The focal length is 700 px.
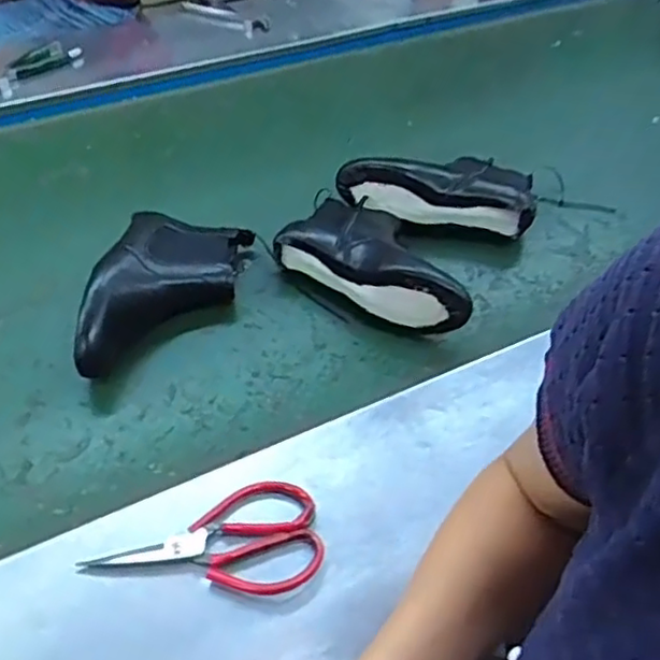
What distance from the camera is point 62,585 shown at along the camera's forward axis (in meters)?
0.582

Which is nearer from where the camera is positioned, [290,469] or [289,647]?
[289,647]

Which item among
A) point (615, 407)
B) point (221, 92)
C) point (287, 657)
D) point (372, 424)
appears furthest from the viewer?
point (221, 92)

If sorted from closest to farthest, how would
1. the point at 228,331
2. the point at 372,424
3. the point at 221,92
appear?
the point at 372,424
the point at 228,331
the point at 221,92

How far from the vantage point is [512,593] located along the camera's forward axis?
1.329ft

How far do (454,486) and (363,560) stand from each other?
0.111 meters

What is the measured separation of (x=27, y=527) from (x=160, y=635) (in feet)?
0.576

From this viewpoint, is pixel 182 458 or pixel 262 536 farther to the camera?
pixel 182 458

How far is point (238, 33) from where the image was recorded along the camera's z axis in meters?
1.295

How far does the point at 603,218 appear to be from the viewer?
0.978 meters

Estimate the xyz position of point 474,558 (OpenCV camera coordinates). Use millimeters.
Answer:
(81, 128, 397)

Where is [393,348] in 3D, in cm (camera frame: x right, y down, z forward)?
(7.4, 2.2, 81.3)

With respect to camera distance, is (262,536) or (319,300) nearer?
(262,536)

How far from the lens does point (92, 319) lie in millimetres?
748

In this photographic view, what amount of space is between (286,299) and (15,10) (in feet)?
2.845

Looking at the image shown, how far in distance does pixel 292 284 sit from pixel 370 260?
0.365 ft

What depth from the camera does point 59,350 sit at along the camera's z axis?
31.16 inches

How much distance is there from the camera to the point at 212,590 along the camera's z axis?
1.933 feet

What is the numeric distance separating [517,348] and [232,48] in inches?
32.54

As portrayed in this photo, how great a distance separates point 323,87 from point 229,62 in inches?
6.87

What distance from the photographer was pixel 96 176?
104.3cm

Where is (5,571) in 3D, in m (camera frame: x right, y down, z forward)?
(-0.272, 0.203, 0.585)

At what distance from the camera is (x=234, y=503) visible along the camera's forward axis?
24.87 inches
